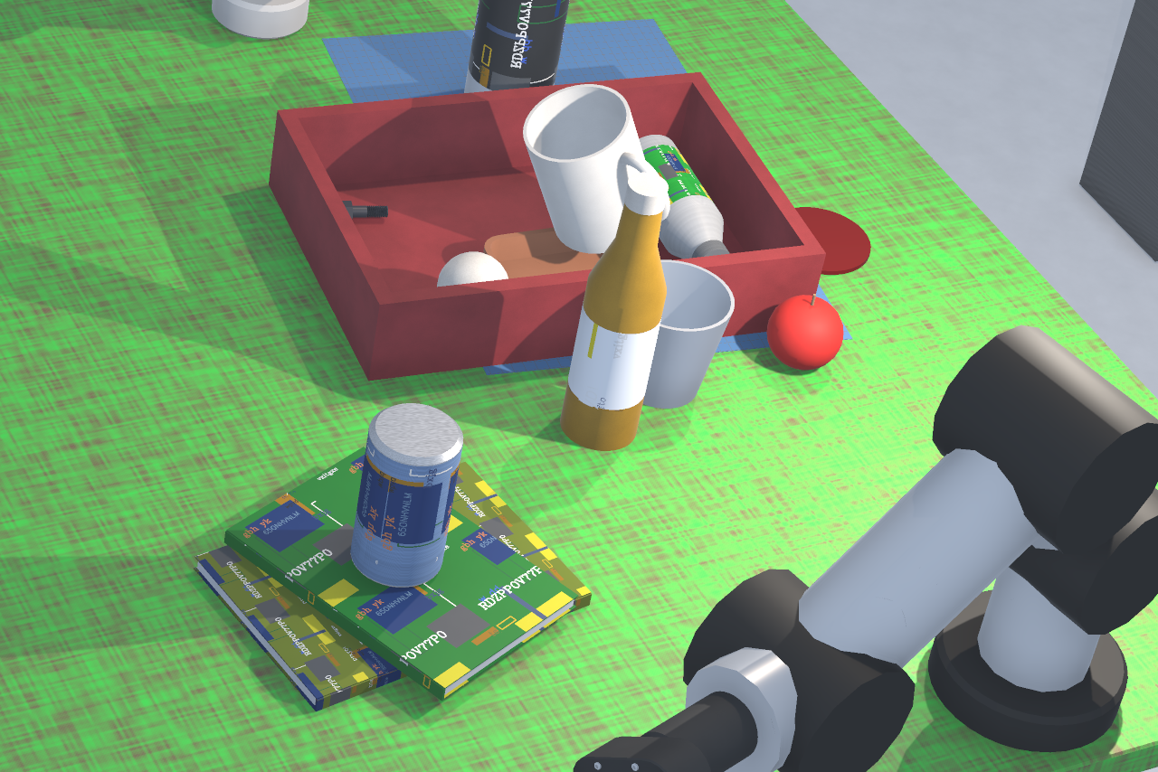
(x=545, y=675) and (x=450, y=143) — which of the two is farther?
(x=450, y=143)

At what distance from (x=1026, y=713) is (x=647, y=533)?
0.322m

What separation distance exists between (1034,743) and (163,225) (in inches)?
32.68

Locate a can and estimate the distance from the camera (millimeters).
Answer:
(406, 494), 2275 millimeters

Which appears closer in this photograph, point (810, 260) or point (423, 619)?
point (423, 619)

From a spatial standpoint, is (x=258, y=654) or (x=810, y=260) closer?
(x=258, y=654)

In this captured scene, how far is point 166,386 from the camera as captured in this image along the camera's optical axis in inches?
98.63

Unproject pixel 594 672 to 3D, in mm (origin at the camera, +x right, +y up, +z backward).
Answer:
(11, -203, -2334)

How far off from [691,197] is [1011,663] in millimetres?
557

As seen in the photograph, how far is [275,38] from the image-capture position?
9.506ft

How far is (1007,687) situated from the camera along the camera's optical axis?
7.664 feet

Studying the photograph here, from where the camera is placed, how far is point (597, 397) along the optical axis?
249.4 centimetres

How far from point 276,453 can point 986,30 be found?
97.04 inches

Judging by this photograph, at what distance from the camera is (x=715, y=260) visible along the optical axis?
261.3cm

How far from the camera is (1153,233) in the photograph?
4322mm

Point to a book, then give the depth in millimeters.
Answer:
(408, 622), 2309 millimeters

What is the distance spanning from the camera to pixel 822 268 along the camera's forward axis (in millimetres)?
2749

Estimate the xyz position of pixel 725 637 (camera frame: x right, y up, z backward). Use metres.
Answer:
(0.098, -0.168, -2.204)

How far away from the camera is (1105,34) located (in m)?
4.766
